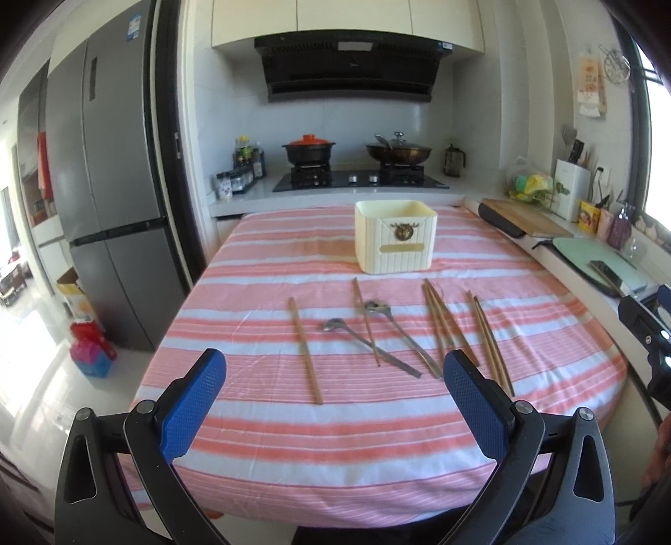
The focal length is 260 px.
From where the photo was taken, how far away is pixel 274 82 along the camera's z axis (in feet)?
3.319

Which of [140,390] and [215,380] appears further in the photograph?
[140,390]

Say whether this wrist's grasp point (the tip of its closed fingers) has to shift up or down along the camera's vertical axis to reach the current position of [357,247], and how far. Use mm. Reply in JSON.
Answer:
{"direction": "up", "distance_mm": 103}

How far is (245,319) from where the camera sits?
16.97 inches

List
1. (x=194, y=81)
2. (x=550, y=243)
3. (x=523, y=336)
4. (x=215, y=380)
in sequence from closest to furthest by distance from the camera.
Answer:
(x=215, y=380)
(x=523, y=336)
(x=550, y=243)
(x=194, y=81)

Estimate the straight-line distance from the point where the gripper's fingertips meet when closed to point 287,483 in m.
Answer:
0.194

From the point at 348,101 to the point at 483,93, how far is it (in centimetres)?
73.4

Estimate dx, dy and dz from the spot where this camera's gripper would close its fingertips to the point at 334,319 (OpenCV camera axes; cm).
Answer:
(0.2, 3.5, 29.4)

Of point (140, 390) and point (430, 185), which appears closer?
point (140, 390)

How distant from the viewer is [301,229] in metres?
0.770

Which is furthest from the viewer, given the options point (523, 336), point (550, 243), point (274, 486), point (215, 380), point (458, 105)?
point (458, 105)

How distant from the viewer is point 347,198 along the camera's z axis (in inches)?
36.38

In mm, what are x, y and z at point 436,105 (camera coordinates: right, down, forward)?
(610, -1019, 1198)

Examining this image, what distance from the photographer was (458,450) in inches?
8.52

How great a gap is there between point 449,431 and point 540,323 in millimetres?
306

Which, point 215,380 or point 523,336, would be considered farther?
point 523,336

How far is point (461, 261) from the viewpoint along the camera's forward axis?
574 millimetres

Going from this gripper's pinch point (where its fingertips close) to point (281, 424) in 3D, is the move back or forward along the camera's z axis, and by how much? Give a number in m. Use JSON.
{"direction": "forward", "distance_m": 0.134}

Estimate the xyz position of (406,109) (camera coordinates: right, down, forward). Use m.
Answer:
(0.418, -0.966, 1.218)

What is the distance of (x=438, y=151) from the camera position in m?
1.344

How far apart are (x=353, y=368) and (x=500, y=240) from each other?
0.653 metres

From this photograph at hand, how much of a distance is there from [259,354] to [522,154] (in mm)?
1341

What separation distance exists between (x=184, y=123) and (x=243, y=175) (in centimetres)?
39.5

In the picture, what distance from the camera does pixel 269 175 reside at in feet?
4.466

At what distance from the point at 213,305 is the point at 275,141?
46.15 inches

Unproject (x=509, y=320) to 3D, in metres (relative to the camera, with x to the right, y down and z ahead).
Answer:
(0.322, 0.078, 0.389)

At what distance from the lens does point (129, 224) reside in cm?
84.9
